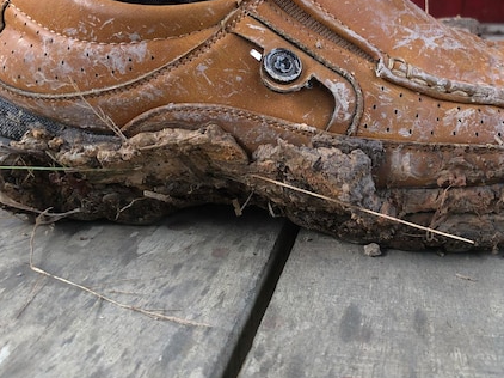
Estimate the physical length of the dry grass straw @ <366, 211> from the picture. Roughly is fine. Write numbers in words. Ninety-three millimetres
